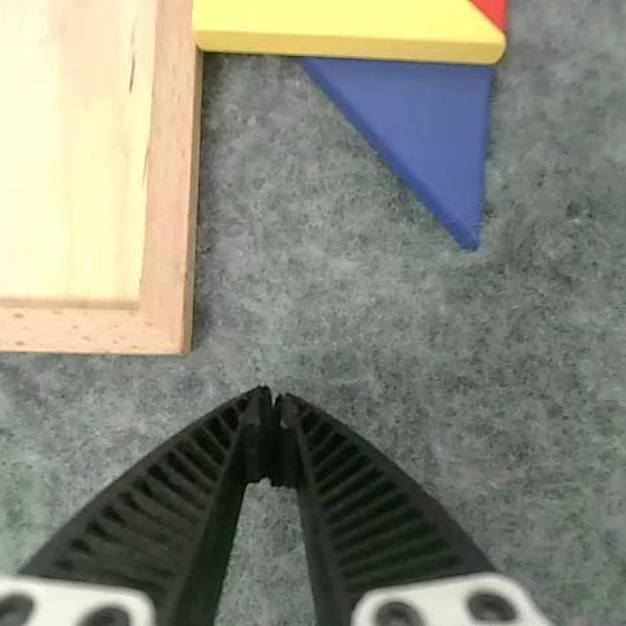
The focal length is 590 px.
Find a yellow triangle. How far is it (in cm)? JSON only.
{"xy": [449, 31], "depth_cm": 13.4}
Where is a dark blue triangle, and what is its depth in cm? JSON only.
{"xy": [420, 111], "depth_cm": 13.9}
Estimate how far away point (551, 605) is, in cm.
13.6
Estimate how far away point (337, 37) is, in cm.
13.4
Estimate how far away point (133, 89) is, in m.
0.143
